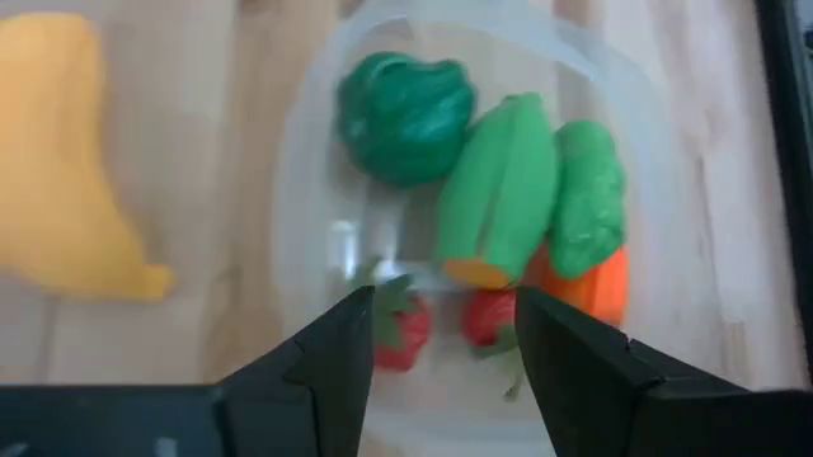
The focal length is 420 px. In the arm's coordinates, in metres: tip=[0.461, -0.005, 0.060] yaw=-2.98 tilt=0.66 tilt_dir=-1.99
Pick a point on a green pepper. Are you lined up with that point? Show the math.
Green pepper: pixel (408, 99)
Going straight down, the gripper lands at: (394, 302)
Error right in the image ≈ -0.001 m
Error up in the image ≈ 0.069 m
Image right, in the arm's axes = (cos(yaw), sin(yaw)) = (cos(-2.98), sin(-2.98)) = (-0.987, -0.161)
Image up, in the arm's axes = (-sin(yaw), cos(yaw)) = (0.161, -0.987)
Move = error right × image right + error up × image up = -0.001 × (-0.987, -0.161) + 0.069 × (0.161, -0.987) = (0.012, -0.068) m
New position = tip + move = (0.461, -0.005) + (0.012, -0.068) = (0.473, -0.073) m
Distance to move = √(0.012² + (-0.068)²) = 0.069 m
Lined up (within 0.02 m)? 0.069 ≥ 0.02, so no
